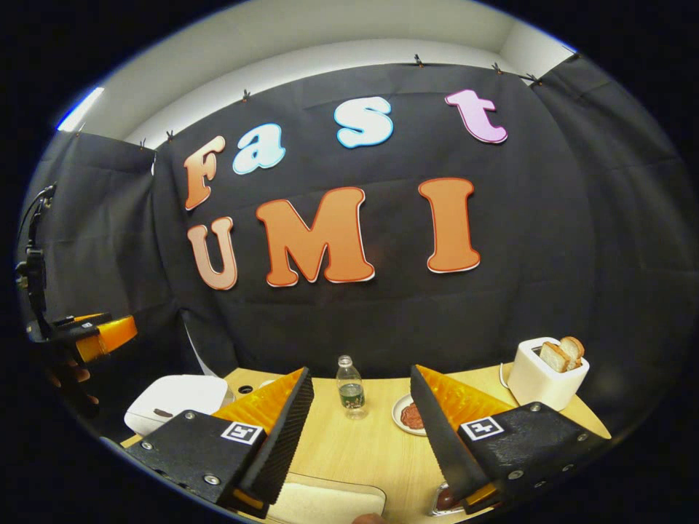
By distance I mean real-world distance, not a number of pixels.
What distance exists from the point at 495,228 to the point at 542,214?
8.24 inches

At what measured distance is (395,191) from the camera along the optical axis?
64.7 centimetres

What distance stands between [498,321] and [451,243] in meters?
0.332

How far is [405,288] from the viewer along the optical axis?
66.9 centimetres

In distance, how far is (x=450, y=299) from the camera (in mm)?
646

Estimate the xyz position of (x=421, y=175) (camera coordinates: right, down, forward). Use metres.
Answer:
(0.215, -0.297, 0.630)

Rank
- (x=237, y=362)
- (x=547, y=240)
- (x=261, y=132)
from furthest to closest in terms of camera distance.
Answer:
(x=237, y=362)
(x=261, y=132)
(x=547, y=240)

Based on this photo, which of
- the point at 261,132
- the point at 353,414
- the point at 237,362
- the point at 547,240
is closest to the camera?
the point at 353,414

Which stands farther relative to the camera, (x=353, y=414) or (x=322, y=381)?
(x=322, y=381)

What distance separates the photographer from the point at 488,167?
58.9 cm

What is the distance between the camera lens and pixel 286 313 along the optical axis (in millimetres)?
752

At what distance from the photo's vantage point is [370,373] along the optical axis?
2.355 ft

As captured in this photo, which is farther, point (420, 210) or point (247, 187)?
point (247, 187)

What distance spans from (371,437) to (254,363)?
2.000 feet

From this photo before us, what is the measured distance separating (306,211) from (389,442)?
745 mm

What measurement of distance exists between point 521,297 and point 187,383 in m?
1.010

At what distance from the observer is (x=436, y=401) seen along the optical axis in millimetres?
93

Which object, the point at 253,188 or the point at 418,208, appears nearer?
the point at 418,208

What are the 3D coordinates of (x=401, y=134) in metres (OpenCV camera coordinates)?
(0.162, -0.464, 0.627)

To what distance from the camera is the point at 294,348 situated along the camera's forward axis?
764 mm

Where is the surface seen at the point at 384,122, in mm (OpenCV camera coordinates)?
(108, -518, 629)

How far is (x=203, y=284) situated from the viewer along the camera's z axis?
2.693 feet

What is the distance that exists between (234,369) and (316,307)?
1.764 ft
